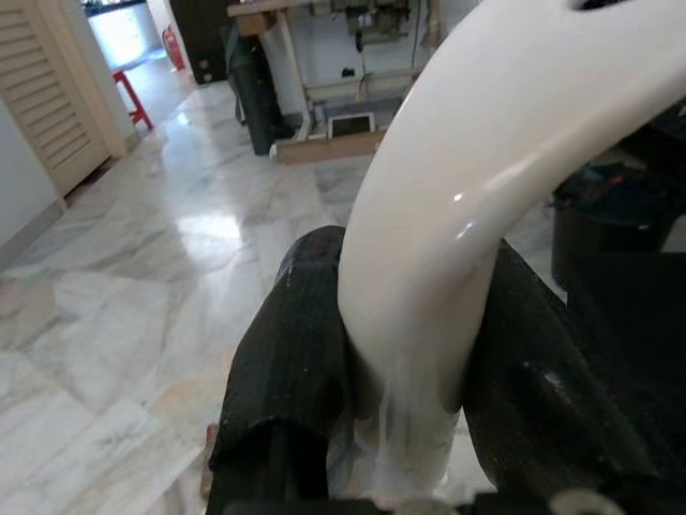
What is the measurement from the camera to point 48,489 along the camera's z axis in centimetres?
95.9

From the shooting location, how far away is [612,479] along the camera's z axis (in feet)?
0.251

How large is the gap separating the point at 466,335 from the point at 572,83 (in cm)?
4.7

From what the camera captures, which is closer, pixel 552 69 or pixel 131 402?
pixel 552 69

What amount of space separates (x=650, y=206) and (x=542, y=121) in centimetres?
111.3

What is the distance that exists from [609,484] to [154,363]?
4.244 feet

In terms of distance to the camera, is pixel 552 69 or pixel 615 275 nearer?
pixel 552 69

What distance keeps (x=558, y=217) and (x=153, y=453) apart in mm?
1129

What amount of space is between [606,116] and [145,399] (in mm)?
1239

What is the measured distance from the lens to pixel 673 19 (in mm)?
64

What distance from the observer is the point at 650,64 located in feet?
0.219

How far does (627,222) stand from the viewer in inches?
37.20

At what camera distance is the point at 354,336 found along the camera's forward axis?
6.3 cm

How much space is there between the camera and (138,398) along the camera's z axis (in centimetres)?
111.8

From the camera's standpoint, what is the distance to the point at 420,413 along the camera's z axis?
71mm

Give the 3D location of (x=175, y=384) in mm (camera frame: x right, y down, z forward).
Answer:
(-432, 343, 1137)

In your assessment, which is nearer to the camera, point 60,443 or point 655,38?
point 655,38

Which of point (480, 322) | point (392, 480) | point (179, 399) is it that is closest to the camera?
point (480, 322)

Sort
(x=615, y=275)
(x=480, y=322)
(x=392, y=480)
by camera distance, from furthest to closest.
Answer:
(x=615, y=275)
(x=392, y=480)
(x=480, y=322)

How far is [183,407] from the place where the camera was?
1.073 metres

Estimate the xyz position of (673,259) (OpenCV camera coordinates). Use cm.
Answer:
(68.2, 1.0, 87.4)

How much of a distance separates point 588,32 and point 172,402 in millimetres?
1195

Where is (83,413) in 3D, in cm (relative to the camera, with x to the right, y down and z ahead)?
(-65.8, 40.9, 110.9)
